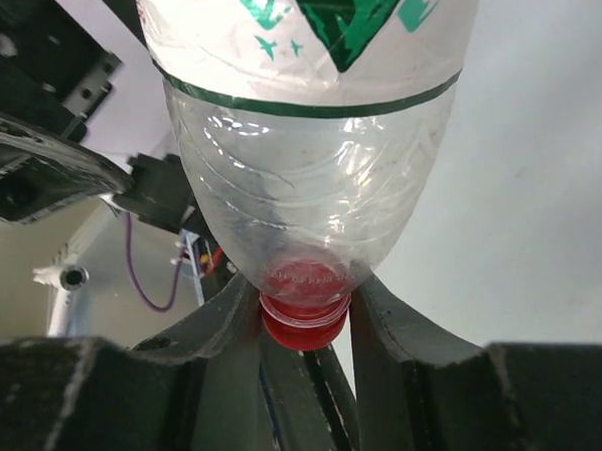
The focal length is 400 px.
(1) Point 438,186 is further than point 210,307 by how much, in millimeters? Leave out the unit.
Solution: 280
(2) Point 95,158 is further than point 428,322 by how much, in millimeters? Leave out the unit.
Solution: 54
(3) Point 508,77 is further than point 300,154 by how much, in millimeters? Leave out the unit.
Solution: 296
